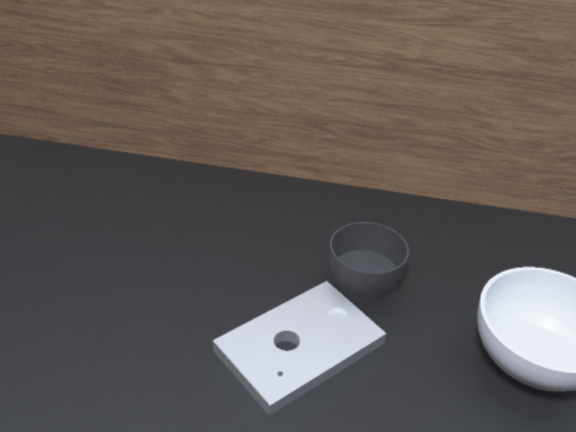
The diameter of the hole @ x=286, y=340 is 2.0 cm.
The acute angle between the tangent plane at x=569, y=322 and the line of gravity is 40 degrees.
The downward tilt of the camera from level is 38 degrees.
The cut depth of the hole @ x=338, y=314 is 0.6 cm.
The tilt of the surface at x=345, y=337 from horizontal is 0 degrees.
